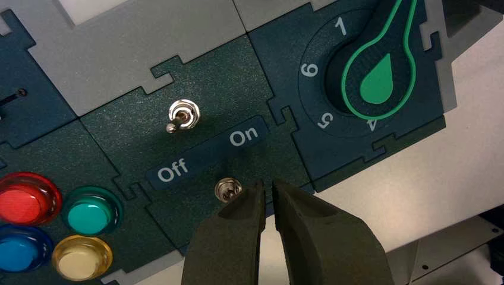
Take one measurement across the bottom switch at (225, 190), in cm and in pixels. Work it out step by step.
Real size ~ 1.6 cm
Edges: (217, 198), (237, 180)
Size in pixels = sqrt((237 - 217)**2 + (198 - 180)**2) = 27 px
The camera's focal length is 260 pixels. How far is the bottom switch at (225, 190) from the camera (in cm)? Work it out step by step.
Distance = focal length * real size / size in pixels = 260 * 1.6 / 27 = 15.4 cm
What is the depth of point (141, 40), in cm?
12.6
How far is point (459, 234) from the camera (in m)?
0.484
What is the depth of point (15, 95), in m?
0.124
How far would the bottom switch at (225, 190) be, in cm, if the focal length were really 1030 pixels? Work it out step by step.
Distance = focal length * real size / size in pixels = 1030 * 1.6 / 27 = 61.0 cm
